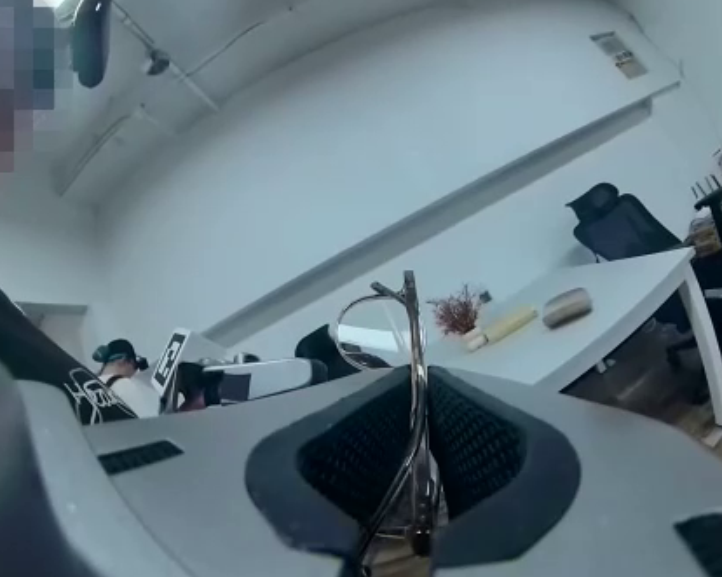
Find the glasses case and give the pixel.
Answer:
(567, 307)

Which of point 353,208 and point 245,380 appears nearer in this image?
point 245,380

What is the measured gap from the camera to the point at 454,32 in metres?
1.338

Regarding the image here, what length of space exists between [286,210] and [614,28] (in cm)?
332.9

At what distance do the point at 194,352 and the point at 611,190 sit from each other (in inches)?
69.71

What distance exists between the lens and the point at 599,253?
952mm

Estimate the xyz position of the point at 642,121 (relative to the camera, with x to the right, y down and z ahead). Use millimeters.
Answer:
(2258, -1312, 1098)

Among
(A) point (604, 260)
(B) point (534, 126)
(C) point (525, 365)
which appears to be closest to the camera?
(C) point (525, 365)

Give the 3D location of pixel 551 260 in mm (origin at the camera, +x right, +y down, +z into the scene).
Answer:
(1180, -141, 1365)

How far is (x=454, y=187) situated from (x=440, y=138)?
13.36 inches

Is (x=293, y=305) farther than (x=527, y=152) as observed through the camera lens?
Yes

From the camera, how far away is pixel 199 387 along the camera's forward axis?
0.729ft

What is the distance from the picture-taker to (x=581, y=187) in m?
1.295

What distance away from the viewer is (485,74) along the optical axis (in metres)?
1.299

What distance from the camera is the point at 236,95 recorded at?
1.742m

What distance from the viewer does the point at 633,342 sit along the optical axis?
1.177 metres

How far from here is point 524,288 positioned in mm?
1403

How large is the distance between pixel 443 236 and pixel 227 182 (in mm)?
1511
